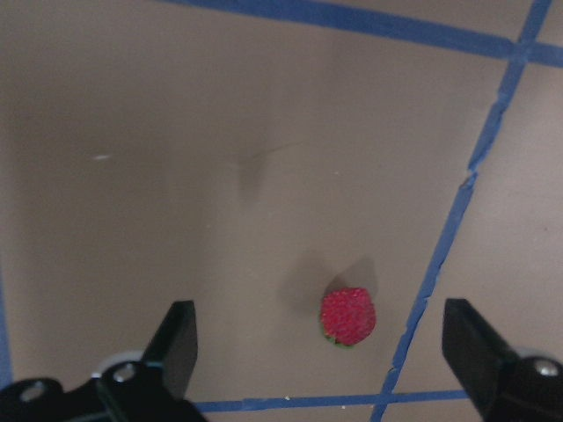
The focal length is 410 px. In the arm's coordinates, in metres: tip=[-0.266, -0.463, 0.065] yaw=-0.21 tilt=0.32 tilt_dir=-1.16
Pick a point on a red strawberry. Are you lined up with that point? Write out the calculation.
Red strawberry: at (347, 309)
Where the gripper would land: (288, 225)
Gap right in the picture ≈ 0.028 m
Gap up in the picture ≈ -0.044 m
Picture right, in the arm's axes = (cos(yaw), sin(yaw)) = (cos(-0.21), sin(-0.21)) = (0.978, -0.208)
Picture up, in the arm's axes = (-sin(yaw), cos(yaw)) = (0.208, 0.978)
Move = gap right · picture right + gap up · picture up = 0.028 · (0.978, -0.208) + (-0.044) · (0.208, 0.978) = (0.018, -0.049) m
Goal = tip + move = (-0.266, -0.463) + (0.018, -0.049) = (-0.248, -0.512) m
Length of the move = √(0.018² + (-0.049)²) = 0.052 m
Lined up (within 0.02 m)? 0.052 ≥ 0.02, so no
